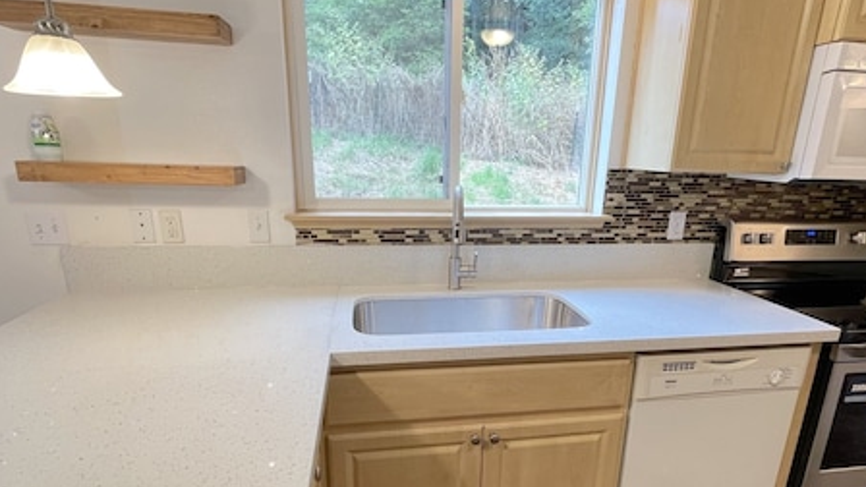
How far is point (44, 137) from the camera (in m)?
1.557
